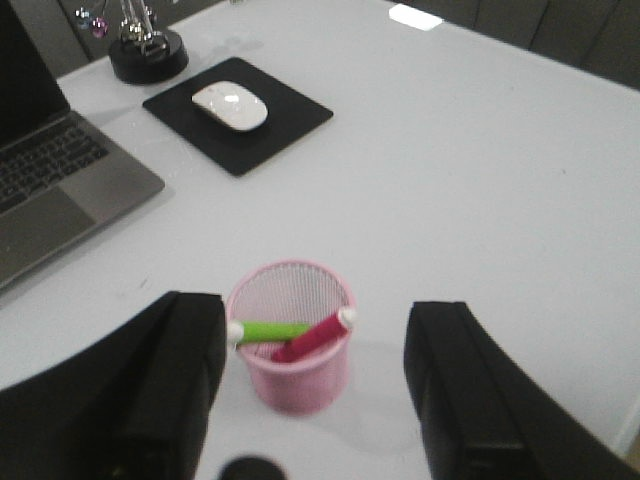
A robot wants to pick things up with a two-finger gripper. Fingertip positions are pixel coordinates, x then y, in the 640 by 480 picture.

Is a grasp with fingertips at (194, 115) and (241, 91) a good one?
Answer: Yes

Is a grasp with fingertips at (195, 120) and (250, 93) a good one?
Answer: Yes

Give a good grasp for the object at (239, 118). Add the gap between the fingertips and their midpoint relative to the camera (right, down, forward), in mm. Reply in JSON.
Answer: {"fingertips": [[219, 134], [269, 112]], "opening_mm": 71, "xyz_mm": [-95, -118, 614]}

